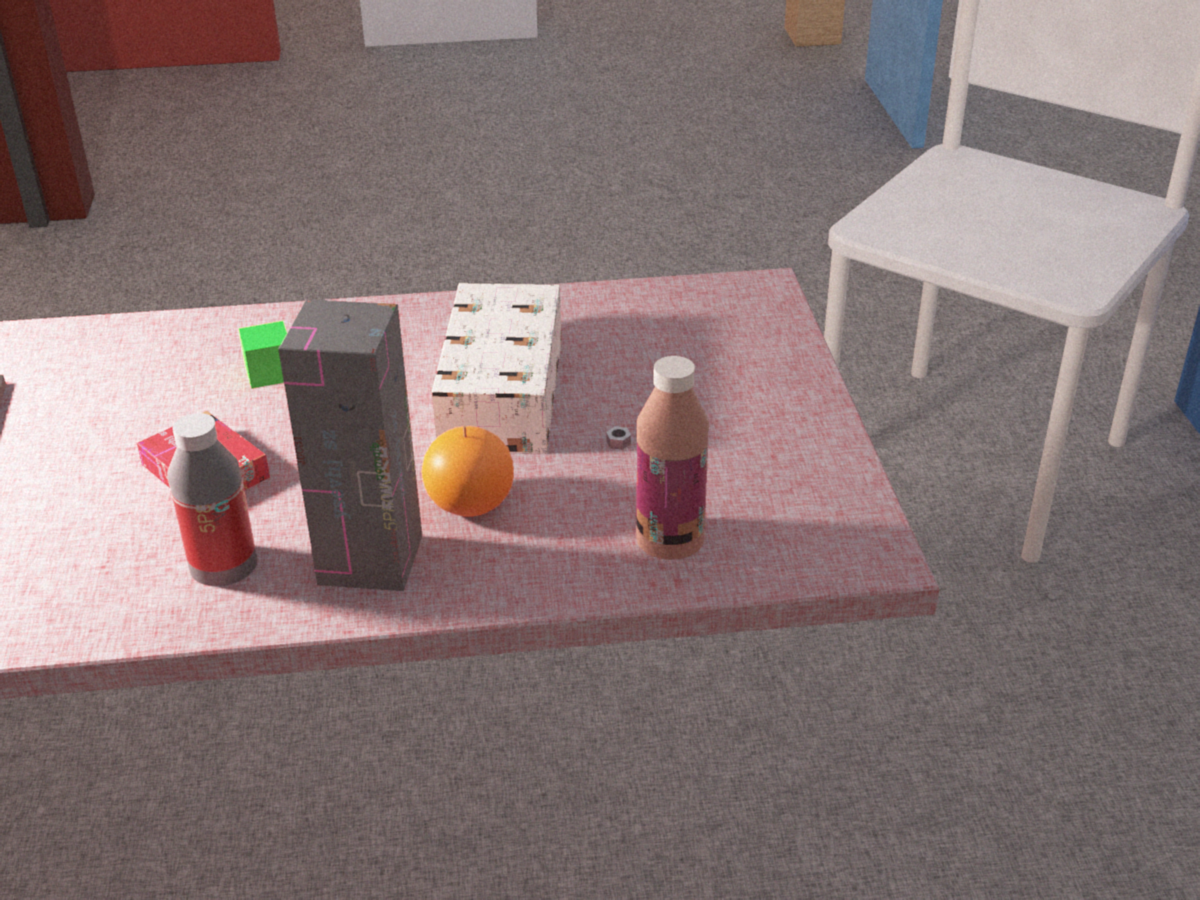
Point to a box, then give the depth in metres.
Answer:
(353, 442), 1.049 metres

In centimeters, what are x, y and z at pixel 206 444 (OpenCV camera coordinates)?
(-28.9, -0.4, 107.6)

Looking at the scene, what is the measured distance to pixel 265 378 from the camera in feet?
4.45

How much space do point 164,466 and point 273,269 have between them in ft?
6.41

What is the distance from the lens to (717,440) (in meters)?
1.29

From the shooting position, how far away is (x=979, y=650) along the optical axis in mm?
2161

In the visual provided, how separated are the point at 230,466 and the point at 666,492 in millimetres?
328

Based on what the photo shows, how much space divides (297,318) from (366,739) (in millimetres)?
1114

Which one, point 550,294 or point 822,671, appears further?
point 822,671

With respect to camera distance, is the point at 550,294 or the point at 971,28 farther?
the point at 971,28

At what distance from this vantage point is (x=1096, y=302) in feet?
6.78

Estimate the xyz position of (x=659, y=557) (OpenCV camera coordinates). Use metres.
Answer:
(0.047, 0.085, 1.158)

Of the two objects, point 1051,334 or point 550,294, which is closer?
point 550,294

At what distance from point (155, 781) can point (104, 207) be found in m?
1.78

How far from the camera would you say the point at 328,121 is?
3.73 m

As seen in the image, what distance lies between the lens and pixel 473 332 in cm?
131.6

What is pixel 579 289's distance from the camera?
59.09 inches

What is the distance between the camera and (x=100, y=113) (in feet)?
12.41
